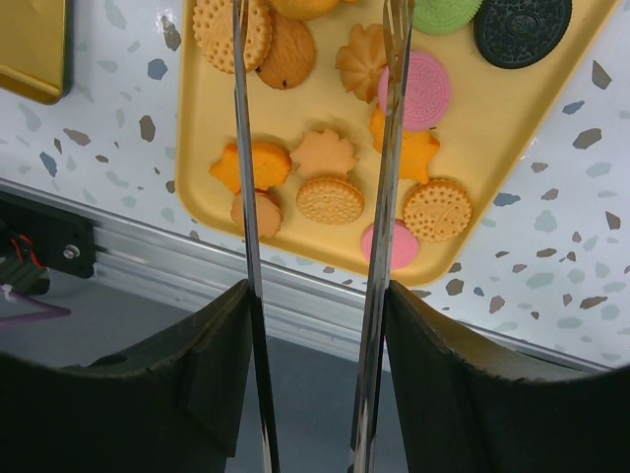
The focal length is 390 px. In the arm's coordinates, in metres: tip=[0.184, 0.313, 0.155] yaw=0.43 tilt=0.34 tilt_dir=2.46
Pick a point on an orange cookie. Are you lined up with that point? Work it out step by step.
Orange cookie: pixel (322, 155)
Where the gripper would land: (351, 164)
Offset right in the picture ≈ -0.020 m
Offset up in the picture ≈ 0.005 m
Picture right, in the arm's axes = (cos(yaw), sin(yaw)) = (cos(0.43), sin(0.43)) = (0.909, 0.417)
Picture up, in the arm's axes = (-sin(yaw), cos(yaw)) = (-0.417, 0.909)
Move = offset right × picture right + offset up × picture up = -0.020 × (0.909, 0.417) + 0.005 × (-0.417, 0.909) = (-0.020, -0.004) m
New position = tip + move = (0.184, 0.313) + (-0.020, -0.004) = (0.164, 0.309) m
Length of the move = √((-0.020)² + (-0.004)²) = 0.02040 m
Lined up (within 0.02 m)? 0.02040 ≥ 0.02, so no
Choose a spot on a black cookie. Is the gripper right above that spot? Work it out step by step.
Black cookie: pixel (517, 32)
Where the gripper would land: (351, 164)
Offset right in the picture ≈ 0.085 m
Offset up in the picture ≈ 0.080 m
Picture right, in the arm's axes = (cos(yaw), sin(yaw)) = (cos(0.43), sin(0.43)) = (0.909, 0.417)
Picture up, in the arm's axes = (-sin(yaw), cos(yaw)) = (-0.417, 0.909)
Move = offset right × picture right + offset up × picture up = 0.085 × (0.909, 0.417) + 0.080 × (-0.417, 0.909) = (0.044, 0.108) m
New position = tip + move = (0.184, 0.313) + (0.044, 0.108) = (0.228, 0.421) m
Length of the move = √(0.044² + 0.108²) = 0.117 m
Lined up (within 0.02 m)? 0.117 ≥ 0.02, so no
